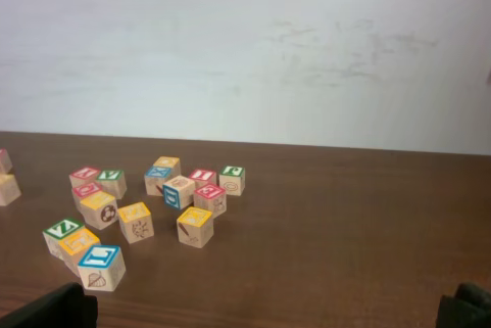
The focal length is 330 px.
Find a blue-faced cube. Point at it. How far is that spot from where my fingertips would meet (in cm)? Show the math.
Where the fingertips would meet: at (248, 304), depth ≈ 9.5 cm
Blue-faced cube: at (101, 266), depth ≈ 30.0 cm
Ahead = object depth - fingertip depth = 30.0 - 9.5 = 20.5 cm
Right of the fingertips ≈ -13.4 cm
Down from the fingertips ≈ 4.1 cm
Total distance = √(ahead² + right² + down²) = √(20.5² + (-13.4)² + 4.1²) = 24.8 cm
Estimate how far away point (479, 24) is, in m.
0.498
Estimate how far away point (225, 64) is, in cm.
56.6
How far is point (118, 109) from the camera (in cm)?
62.4
